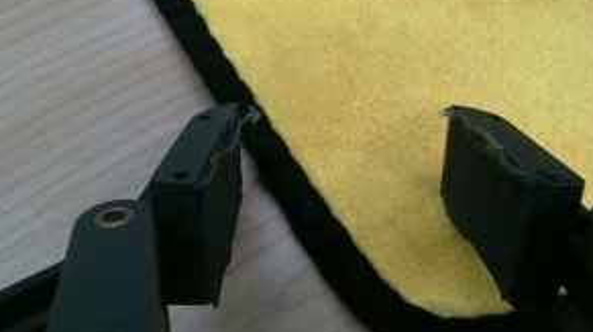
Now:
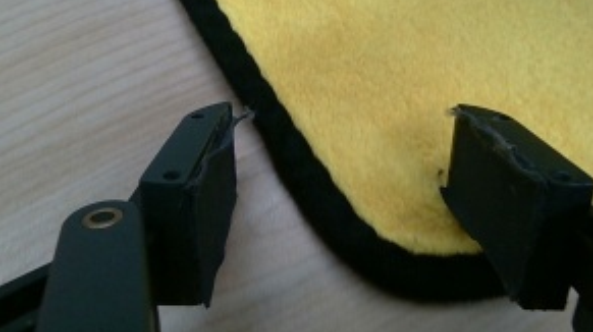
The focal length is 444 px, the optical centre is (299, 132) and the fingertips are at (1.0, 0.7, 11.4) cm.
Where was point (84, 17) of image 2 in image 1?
[86, 73]
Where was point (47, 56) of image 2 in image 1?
[50, 119]
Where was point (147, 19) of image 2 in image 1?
[151, 72]
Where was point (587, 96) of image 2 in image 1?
out of view
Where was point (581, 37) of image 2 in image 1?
out of view
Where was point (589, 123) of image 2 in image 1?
out of view
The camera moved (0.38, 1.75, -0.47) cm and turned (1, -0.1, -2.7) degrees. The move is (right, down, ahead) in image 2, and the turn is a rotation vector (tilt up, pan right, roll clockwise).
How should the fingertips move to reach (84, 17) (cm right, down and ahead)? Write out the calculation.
Same point in image 1: (86, 73)
Lens distortion: small
With the camera's turn undone = (86, 73) rotated by (-1, 0.1, 2.7) degrees = (90, 71)
Shift in y = 71 - 17 = 54 px
Pixels from centre = 71 - 132 = -61 px
Depth = (focal length · move down - pixels from centre · move ahead) / shift = (444 · 1.75 - (-61) · (-0.47)) / 54 = (777 - 28.67) / 54 = 748.33 / 54 = 13.9 cm
Right of the camera = (x - centre x) · depth / focal length = (84 - 299) · 13.9 / 444 = -6.7 cm
Down from the camera = (y - centre y) · depth / focal length = (17 - 132) · 13.9 / 444 = -3.6 cm
Offset = (right, down, depth) - fingertips = (-6.7, -3.6, 13.9) - (1.0, 0.7, 11.4) = (-7.7, -4.3, 2.5) cm
Would closing now pinch that exact spot? no
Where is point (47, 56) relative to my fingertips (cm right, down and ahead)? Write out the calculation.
Same point in image 1: (50, 119)
Lens distortion: small
With the camera's turn undone = (50, 119) rotated by (-1, 0.1, 2.7) degrees = (52, 115)
Shift in y = 115 - 56 = 59 px
Pixels from centre = 115 - 132 = -17 px
Depth = (focal length · move down - pixels from centre · move ahead) / shift = (444 · 1.75 - (-17) · (-0.47)) / 59 = (777 - 7.99) / 59 = 769.01 / 59 = 13.0 cm
Right of the camera = (x - centre x) · depth / focal length = (47 - 299) · 13.0 / 444 = -7.4 cm
Down from the camera = (y - centre y) · depth / focal length = (56 - 132) · 13.0 / 444 = -2.2 cm
Offset = (right, down, depth) - fingertips = (-7.4, -2.2, 13.0) - (1.0, 0.7, 11.4) = (-8.4, -2.9, 1.6) cm
Would closing now pinch that exact spot? no
